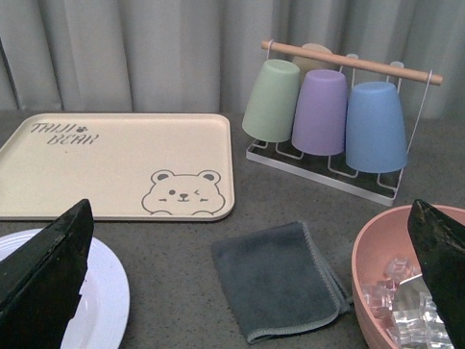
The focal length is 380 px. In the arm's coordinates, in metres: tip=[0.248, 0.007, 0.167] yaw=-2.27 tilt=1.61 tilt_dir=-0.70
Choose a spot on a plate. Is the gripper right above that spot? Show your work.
Plate: pixel (97, 325)
Where the gripper would land: below the image
Offset right in the image ≈ -0.121 m
Offset up in the image ≈ 0.152 m
Image right, in the arm's axes = (cos(yaw), sin(yaw)) = (cos(-2.27), sin(-2.27)) = (-0.644, -0.765)
Image up, in the arm's axes = (-sin(yaw), cos(yaw)) = (0.765, -0.644)
Move = offset right × image right + offset up × image up = -0.121 × (-0.644, -0.765) + 0.152 × (0.765, -0.644) = (0.194, -0.005) m
New position = tip + move = (0.248, 0.007) + (0.194, -0.005) = (0.442, 0.002) m
Length of the move = √(0.194² + (-0.005)²) = 0.194 m
Lined up (within 0.02 m)? 0.194 ≥ 0.02, so no
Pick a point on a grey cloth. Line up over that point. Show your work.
Grey cloth: pixel (282, 290)
Where the gripper would land: below the image
Offset right in the image ≈ 0.064 m
Offset up in the image ≈ 0.201 m
Image right, in the arm's axes = (cos(yaw), sin(yaw)) = (cos(-2.27), sin(-2.27)) = (-0.644, -0.765)
Image up, in the arm's axes = (-sin(yaw), cos(yaw)) = (0.765, -0.644)
Move = offset right × image right + offset up × image up = 0.064 × (-0.644, -0.765) + 0.201 × (0.765, -0.644) = (0.113, -0.178) m
New position = tip + move = (0.248, 0.007) + (0.113, -0.178) = (0.361, -0.171) m
Length of the move = √(0.113² + (-0.178)²) = 0.211 m
Already lined up (within 0.02 m)? 0.211 ≥ 0.02, so no
